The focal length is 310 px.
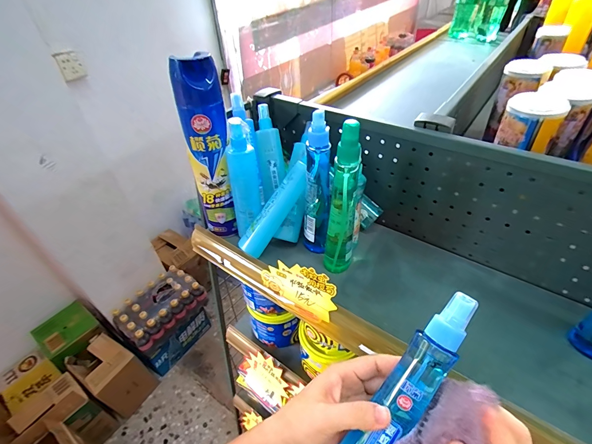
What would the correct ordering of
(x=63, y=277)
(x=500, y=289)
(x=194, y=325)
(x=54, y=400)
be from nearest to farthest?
1. (x=500, y=289)
2. (x=54, y=400)
3. (x=63, y=277)
4. (x=194, y=325)

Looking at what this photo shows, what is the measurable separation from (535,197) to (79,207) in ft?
4.47

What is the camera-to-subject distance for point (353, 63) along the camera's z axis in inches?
101.38

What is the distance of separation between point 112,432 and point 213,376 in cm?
44.2

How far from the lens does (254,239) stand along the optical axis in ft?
1.60

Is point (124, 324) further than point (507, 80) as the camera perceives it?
Yes

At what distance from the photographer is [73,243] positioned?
48.08 inches

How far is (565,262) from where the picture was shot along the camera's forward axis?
0.41 m

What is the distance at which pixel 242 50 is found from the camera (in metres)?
1.81

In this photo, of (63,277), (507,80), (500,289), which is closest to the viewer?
(500,289)

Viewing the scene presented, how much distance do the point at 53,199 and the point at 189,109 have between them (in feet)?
3.17

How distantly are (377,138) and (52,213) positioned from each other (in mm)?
1184

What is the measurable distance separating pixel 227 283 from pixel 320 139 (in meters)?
1.52

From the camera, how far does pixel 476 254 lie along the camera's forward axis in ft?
1.59

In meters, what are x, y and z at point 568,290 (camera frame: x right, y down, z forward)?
(0.383, 0.097, 0.432)

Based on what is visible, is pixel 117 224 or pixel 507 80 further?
pixel 117 224

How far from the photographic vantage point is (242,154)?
0.45 metres

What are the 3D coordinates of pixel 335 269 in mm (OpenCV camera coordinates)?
(62, 75, 480)

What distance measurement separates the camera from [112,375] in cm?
119.1

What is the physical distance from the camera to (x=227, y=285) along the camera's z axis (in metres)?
1.79

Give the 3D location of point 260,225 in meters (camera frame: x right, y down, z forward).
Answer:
(-0.055, 0.006, 0.483)

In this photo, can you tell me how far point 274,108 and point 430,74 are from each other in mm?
554

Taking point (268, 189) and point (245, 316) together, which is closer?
point (268, 189)
